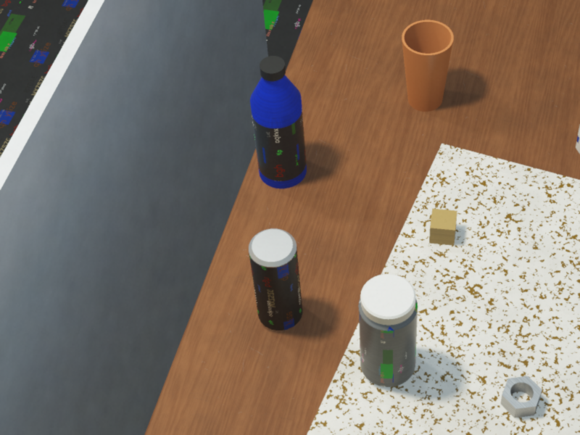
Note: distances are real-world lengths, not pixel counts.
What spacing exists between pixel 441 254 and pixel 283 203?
0.704ft

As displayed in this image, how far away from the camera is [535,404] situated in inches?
50.23

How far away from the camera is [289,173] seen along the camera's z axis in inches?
59.04

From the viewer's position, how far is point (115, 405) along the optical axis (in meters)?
1.833

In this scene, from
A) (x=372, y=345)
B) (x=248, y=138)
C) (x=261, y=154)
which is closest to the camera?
(x=372, y=345)

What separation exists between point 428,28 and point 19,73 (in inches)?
57.05

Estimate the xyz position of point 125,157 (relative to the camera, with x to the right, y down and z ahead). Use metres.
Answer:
(-0.236, -0.086, 1.693)

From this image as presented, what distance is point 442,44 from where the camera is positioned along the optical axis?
5.082 ft

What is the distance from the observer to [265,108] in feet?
4.642

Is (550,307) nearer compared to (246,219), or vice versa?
(550,307)

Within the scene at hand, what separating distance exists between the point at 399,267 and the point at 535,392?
235 mm

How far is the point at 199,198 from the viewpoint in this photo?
6.825 feet

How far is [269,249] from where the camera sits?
4.235 ft

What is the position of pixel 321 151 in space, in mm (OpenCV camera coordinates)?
(42, -88, 1557)

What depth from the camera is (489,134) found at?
155.7cm

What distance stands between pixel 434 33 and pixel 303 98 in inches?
7.94

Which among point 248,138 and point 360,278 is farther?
point 248,138
